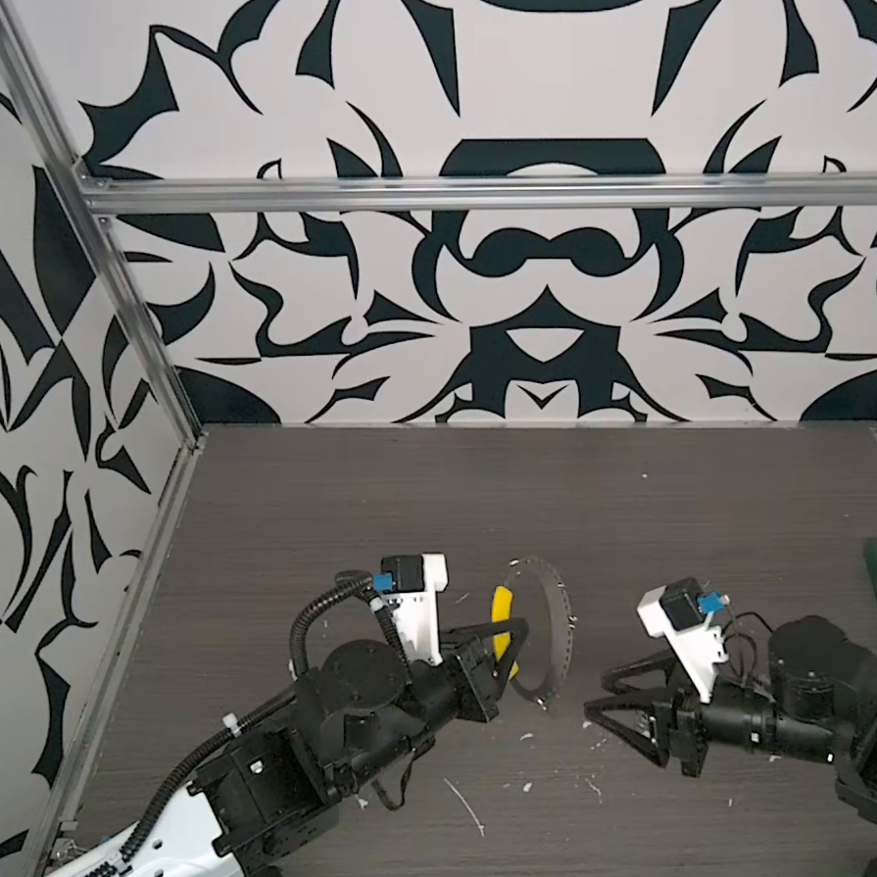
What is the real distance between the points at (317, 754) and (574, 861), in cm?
43.6
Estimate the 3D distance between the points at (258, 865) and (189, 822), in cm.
6.6
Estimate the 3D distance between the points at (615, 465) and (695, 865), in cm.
61.7
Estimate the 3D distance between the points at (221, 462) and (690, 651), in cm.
92.1
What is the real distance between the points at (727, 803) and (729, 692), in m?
0.336
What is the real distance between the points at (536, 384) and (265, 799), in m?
0.836
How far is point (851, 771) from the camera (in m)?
0.525
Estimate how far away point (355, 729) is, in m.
0.500
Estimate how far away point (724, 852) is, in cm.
82.3
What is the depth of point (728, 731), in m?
0.581
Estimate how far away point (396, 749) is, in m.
0.561
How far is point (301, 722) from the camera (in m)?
0.518
